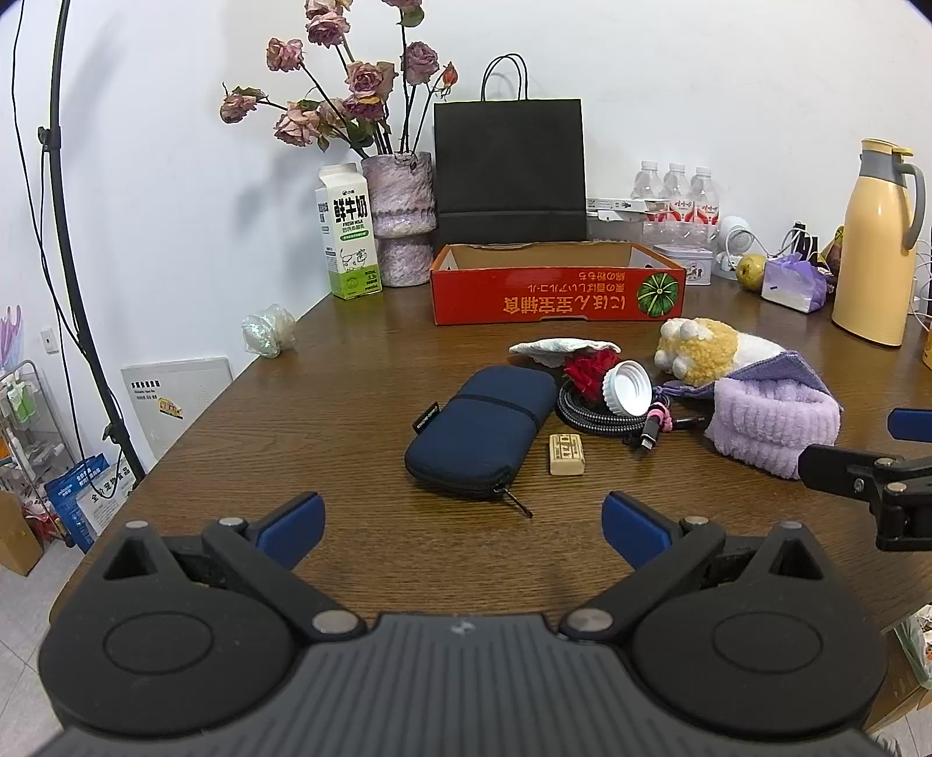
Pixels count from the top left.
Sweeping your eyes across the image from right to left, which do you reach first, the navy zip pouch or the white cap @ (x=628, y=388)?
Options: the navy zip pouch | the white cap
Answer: the white cap
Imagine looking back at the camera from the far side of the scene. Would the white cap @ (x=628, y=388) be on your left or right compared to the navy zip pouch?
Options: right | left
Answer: left
